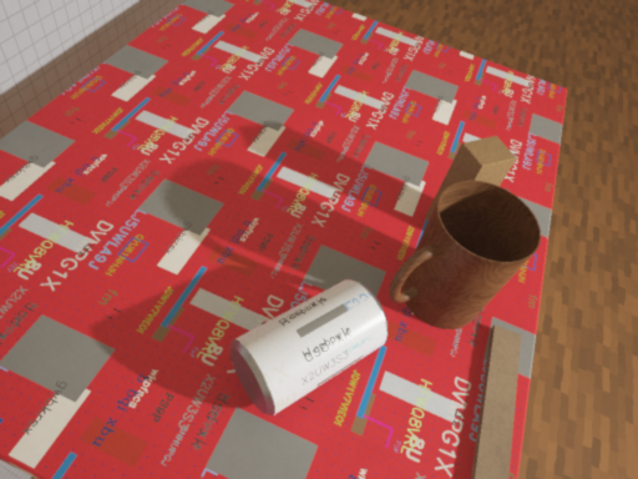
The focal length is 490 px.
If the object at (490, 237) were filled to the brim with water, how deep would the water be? 12 centimetres
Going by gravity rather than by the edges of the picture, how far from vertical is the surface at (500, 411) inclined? 90°
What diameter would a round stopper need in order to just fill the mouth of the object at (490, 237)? 9 centimetres
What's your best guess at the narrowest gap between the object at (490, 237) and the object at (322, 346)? 2 centimetres
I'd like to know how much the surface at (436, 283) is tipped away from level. 88°
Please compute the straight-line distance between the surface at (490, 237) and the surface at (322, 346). 21 centimetres
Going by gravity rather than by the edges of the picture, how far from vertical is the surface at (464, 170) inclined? 0°
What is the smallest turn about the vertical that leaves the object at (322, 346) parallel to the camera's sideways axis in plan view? 35°
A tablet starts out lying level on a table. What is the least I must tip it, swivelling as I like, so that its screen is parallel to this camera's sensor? 38°
